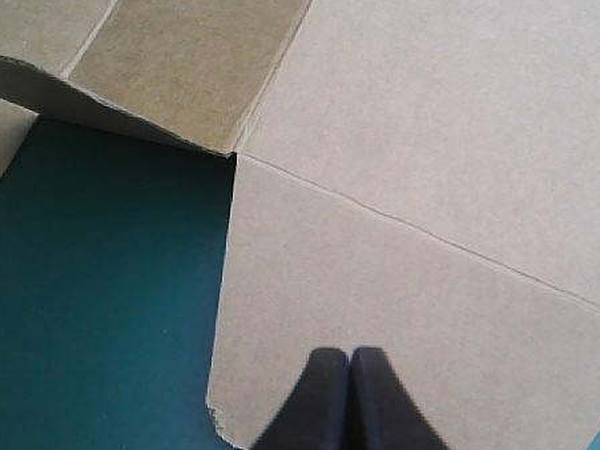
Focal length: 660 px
Quick one: depth of the surface at (x=236, y=442)? Report lengths in mm. Digits only.
247
Check whether the distance from the camera to the surface at (x=319, y=19) exceeds 100 millimetres.
Yes
Tell me the distance between the camera and the surface at (x=128, y=131). Report lengths in mm. Digits only.
272
i need the depth for the surface at (x=419, y=132)
Report lengths in mm. Digits only.
293
How distant is the surface at (x=128, y=131) from the surface at (x=290, y=147)? Report lengths in mm. Digits only.
68
How far off is the surface at (x=350, y=273) from whoever took this picture? Report lengths in mm. Digits only.
270
Is distance camera to the surface at (x=13, y=410) smaller than 200 millimetres?
No
Estimate the camera's range to the surface at (x=290, y=147). Report lengths in mm. Digits only.
291
